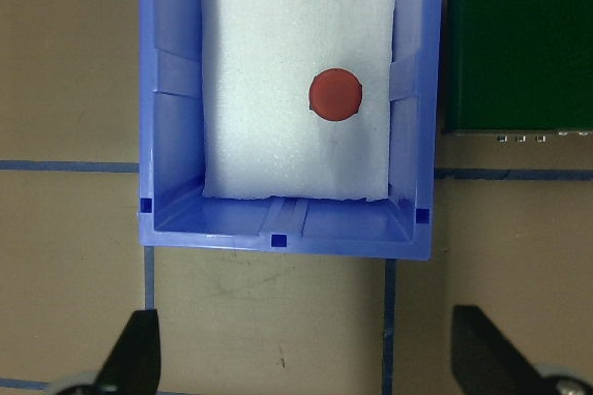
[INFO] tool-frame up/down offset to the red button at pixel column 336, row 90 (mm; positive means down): -78
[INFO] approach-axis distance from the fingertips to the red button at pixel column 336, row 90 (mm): 195
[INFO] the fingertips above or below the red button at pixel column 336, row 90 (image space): below
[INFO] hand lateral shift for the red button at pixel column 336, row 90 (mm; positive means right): +38
